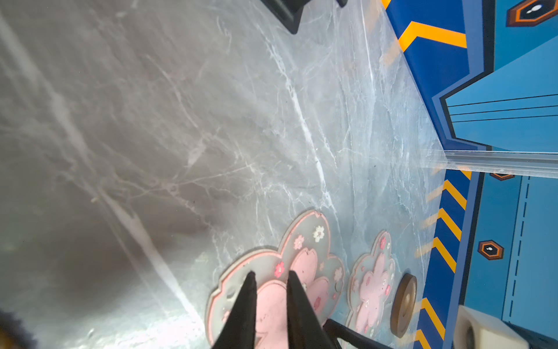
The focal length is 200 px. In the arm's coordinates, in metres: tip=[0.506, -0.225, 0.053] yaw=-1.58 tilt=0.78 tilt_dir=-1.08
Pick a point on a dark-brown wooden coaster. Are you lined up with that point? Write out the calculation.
Dark-brown wooden coaster: at (404, 304)
Going straight down, the gripper lands at: (233, 254)
Gap right in the picture ~ 0.350 m
Gap up in the picture ~ -0.215 m
Picture right, in the arm's axes = (cos(yaw), sin(yaw)) = (cos(-1.58), sin(-1.58)) = (-0.009, -1.000)
Picture up, in the arm's axes = (-sin(yaw), cos(yaw)) = (1.000, -0.009)
Move = gap right * picture right + gap up * picture up = 0.350 * (-0.009, -1.000) + (-0.215) * (1.000, -0.009) = (-0.218, -0.348) m
Target = tip + move = (0.506, -0.225) + (-0.218, -0.348) = (0.288, -0.573) m
Length of the move = sqrt((-0.218)**2 + (-0.348)**2) = 0.411 m
Lined up (within 0.02 m)? 0.411 >= 0.02, so no
